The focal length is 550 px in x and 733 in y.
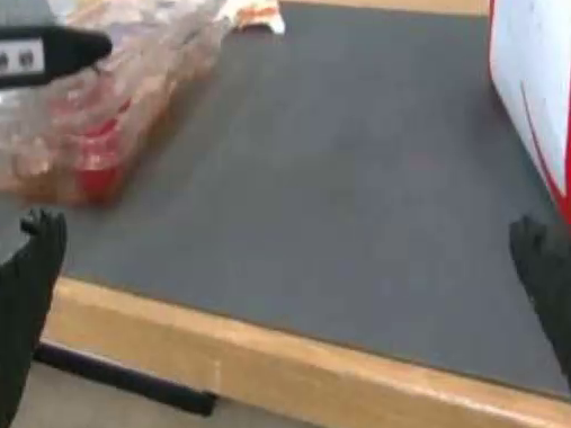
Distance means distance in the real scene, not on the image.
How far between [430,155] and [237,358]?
6.34 inches

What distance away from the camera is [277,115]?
1.145 ft

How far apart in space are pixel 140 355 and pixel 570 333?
0.519 feet

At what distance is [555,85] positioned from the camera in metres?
0.198

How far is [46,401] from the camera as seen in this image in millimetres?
1219

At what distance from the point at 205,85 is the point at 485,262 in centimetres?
21.9

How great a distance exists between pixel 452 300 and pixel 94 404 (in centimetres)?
116.0

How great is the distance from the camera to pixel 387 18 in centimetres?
50.2

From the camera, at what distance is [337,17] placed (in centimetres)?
50.0

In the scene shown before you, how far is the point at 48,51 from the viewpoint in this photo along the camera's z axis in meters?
0.240

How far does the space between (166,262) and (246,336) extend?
5.1cm

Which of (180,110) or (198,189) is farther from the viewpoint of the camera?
(180,110)

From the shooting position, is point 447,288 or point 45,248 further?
point 447,288

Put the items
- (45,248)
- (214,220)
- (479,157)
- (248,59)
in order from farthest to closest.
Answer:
(248,59)
(479,157)
(214,220)
(45,248)

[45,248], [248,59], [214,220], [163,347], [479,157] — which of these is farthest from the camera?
[248,59]

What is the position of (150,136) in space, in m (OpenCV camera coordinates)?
(-0.080, -0.034, 0.323)

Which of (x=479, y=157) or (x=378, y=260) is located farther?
(x=479, y=157)

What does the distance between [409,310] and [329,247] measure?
0.151 feet

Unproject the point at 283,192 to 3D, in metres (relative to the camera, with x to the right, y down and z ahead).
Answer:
(-0.001, -0.008, 0.281)

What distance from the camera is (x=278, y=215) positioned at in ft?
0.868

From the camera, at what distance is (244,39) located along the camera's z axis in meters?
0.453

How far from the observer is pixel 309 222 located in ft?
0.854

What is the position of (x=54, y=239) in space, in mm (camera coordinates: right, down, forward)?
(-56, 5, 131)
